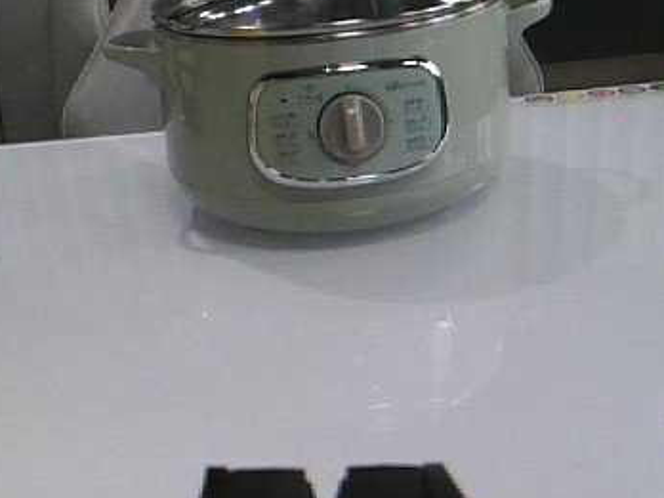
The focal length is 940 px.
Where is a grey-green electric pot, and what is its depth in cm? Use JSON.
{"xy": [332, 77], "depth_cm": 54.6}
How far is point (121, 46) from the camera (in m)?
0.66
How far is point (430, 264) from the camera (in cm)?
57.7
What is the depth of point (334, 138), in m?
0.55
